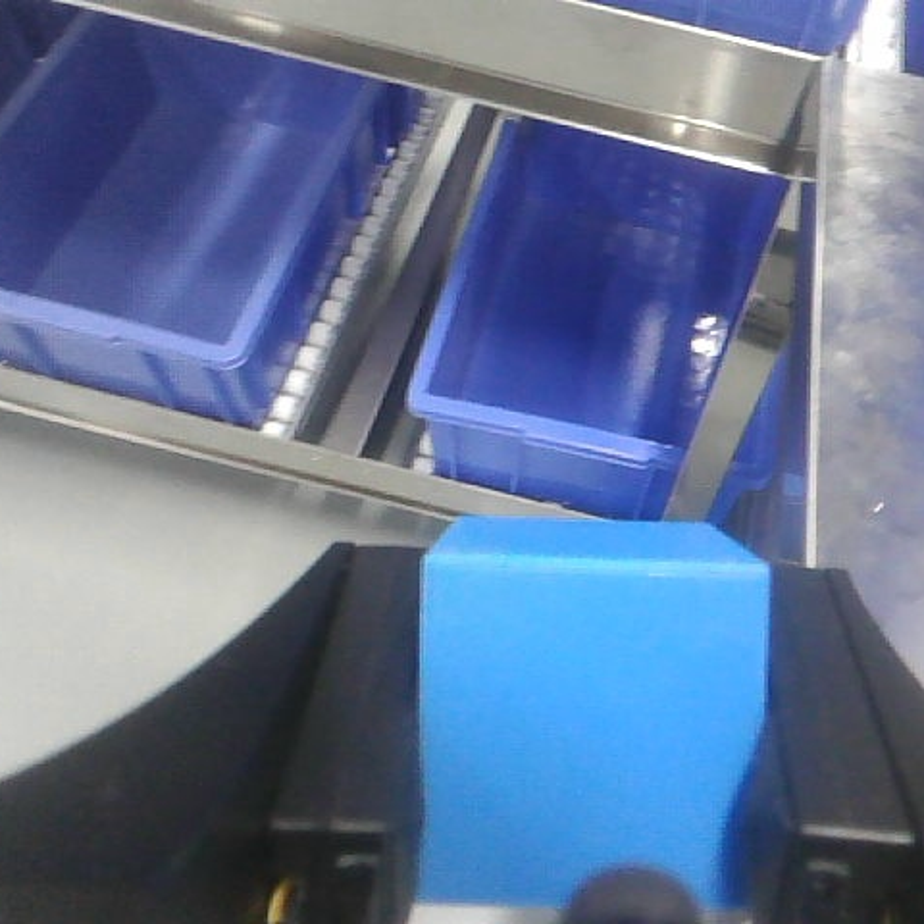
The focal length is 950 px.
[request] Tell me how wide the blue block located at (x=593, y=653) is.
[reply] 34 millimeters
[request] Could you estimate how far the blue bin located at (x=601, y=270) is from the camera?
[reply] 1183 millimeters
